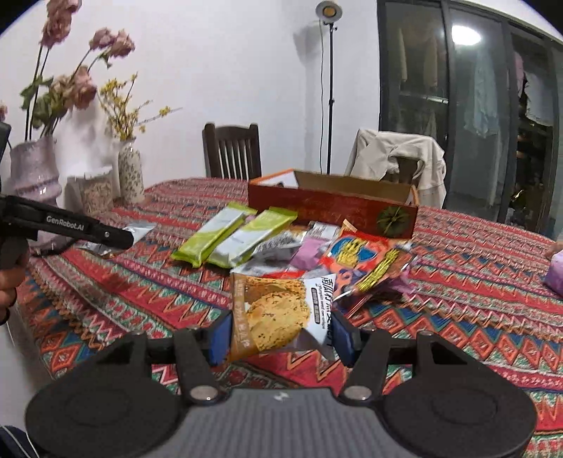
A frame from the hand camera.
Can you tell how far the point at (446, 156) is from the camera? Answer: 1.636 m.
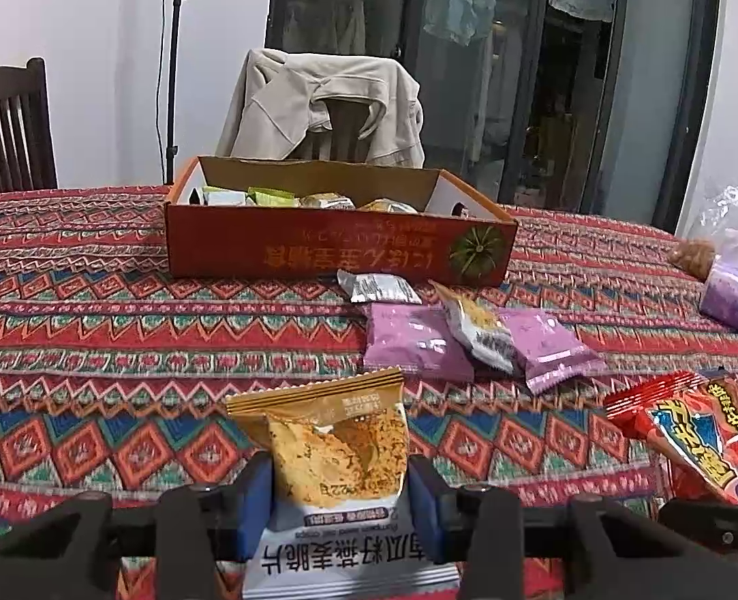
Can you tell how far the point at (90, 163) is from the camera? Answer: 1.514 m.
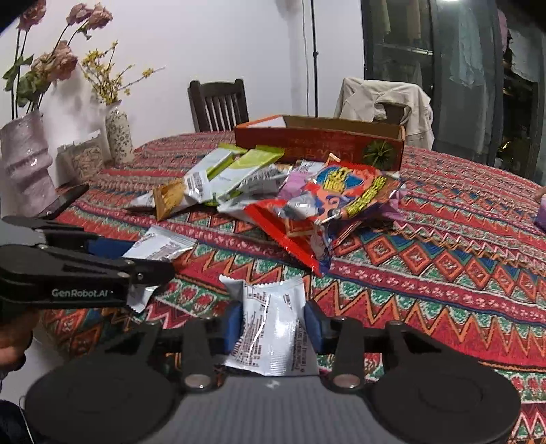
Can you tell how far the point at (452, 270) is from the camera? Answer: 0.194 m.
